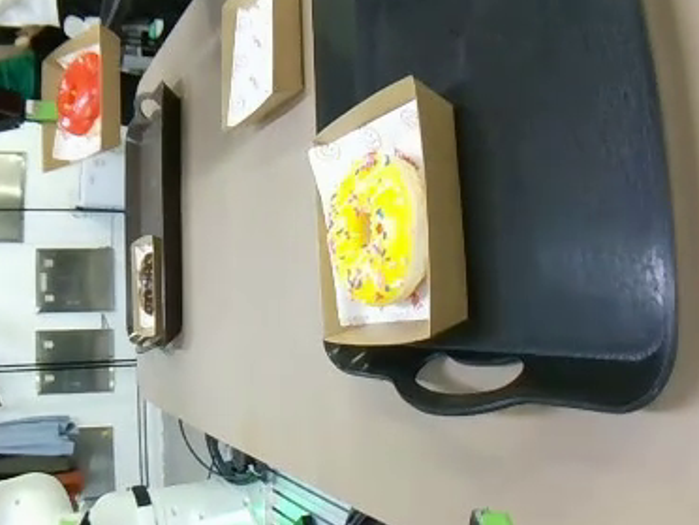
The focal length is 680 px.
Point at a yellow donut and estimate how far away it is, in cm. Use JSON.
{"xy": [380, 207], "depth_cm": 39.7}
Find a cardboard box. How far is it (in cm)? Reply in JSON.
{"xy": [438, 136], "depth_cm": 36.4}
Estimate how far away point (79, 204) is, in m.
4.396
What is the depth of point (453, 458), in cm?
39.7
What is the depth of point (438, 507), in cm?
41.1
